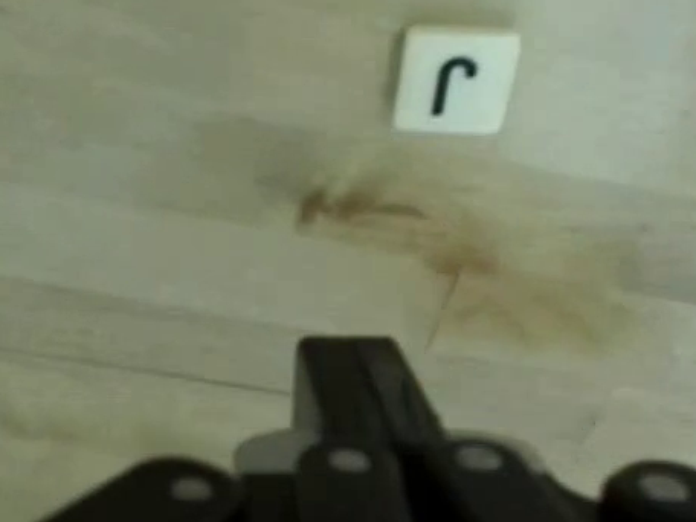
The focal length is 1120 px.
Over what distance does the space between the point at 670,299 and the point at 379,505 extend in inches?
5.25

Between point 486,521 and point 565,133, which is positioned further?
point 565,133

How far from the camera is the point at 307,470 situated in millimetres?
126

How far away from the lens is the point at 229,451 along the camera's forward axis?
10.05 inches

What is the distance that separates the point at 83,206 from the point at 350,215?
51mm

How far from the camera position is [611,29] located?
0.655 feet

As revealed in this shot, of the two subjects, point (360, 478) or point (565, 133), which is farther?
point (565, 133)

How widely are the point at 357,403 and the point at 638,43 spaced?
0.091 metres

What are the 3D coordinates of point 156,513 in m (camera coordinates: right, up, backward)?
(-0.019, -0.026, -0.112)

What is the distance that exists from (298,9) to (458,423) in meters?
0.105

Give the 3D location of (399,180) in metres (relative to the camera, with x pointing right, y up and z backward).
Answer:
(0.009, 0.015, -0.215)

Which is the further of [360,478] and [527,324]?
[527,324]

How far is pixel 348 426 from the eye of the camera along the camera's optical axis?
139mm

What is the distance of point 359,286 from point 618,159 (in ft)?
0.174

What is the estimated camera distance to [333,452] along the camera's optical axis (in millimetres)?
129

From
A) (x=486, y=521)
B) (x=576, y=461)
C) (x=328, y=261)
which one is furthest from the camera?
(x=576, y=461)

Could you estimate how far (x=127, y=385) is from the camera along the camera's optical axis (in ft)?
0.791

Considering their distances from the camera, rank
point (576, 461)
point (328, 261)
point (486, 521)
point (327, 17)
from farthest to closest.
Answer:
point (576, 461)
point (328, 261)
point (327, 17)
point (486, 521)

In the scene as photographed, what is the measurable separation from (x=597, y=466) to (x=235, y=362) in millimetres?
86

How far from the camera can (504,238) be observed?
22.5 centimetres

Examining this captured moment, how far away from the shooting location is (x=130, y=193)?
21.1 cm

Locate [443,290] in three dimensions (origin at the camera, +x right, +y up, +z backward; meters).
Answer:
(0.018, -0.006, -0.231)

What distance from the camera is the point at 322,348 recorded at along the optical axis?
0.537 feet
